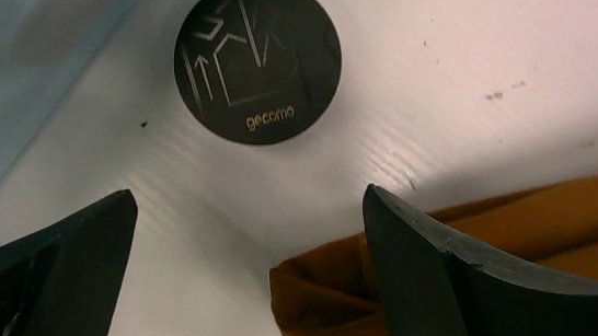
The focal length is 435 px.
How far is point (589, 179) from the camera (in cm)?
16.4
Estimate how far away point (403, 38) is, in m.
0.18
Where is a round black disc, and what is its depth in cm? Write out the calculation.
Location: (257, 71)
Opposite edges: (198, 120), (316, 2)
Size in the image = √((316 - 198)² + (120 - 2)²) = 167 px
Real size ≈ 6.4 cm
Distance from the camera = focal length · real size / size in the image = 435 · 6.4 / 167 = 16.7 cm
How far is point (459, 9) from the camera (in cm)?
17.9
